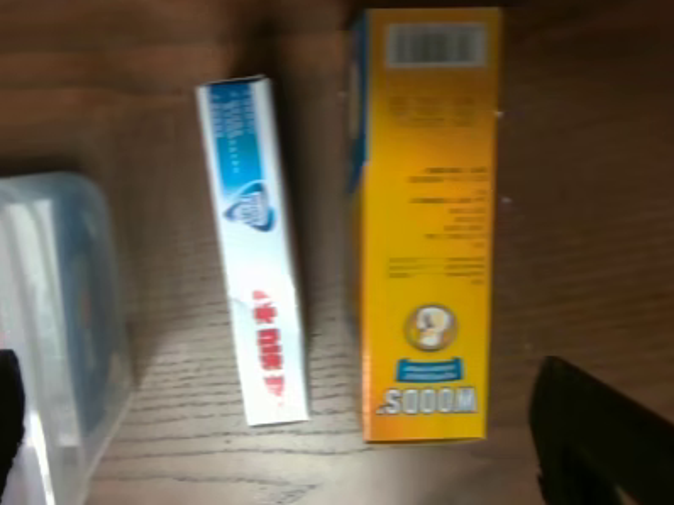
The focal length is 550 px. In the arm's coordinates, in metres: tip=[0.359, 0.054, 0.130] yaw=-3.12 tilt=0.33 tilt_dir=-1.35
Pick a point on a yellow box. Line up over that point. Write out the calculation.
Yellow box: at (425, 49)
Spot straight below the gripper: (295, 273)
Error right in the picture: about 0.039 m
Error up in the picture: about 0.071 m
Picture right, in the arm's axes = (cos(yaw), sin(yaw)) = (cos(-3.12), sin(-3.12)) = (-1.000, -0.022)
Picture up, in the arm's axes = (-sin(yaw), cos(yaw)) = (0.022, -1.000)
Move = error right * picture right + error up * picture up = 0.039 * (-1.000, -0.022) + 0.071 * (0.022, -1.000) = (-0.037, -0.072) m
Goal = tip + move = (0.359, 0.054) + (-0.037, -0.072) = (0.322, -0.018) m
Distance to move = sqrt((-0.037)^2 + (-0.072)^2) = 0.081 m
Lined up before the move (within 0.02 m)? 0.081 >= 0.02, so no
